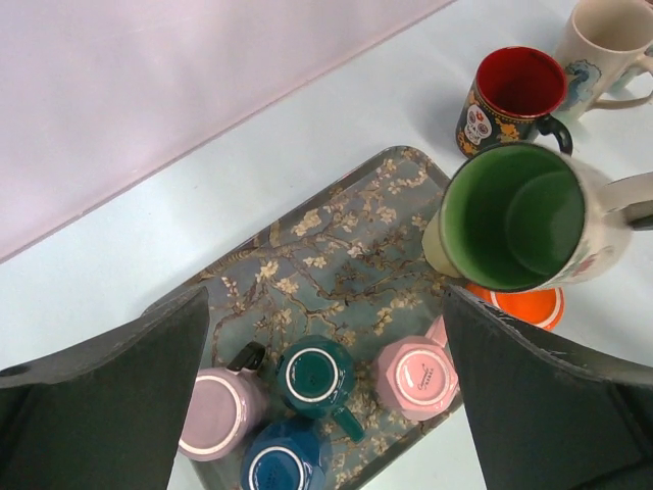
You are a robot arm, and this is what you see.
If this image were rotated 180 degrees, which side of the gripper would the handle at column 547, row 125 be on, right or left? left
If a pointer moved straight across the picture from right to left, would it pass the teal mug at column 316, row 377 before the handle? no
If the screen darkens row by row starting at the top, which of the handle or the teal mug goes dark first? the handle
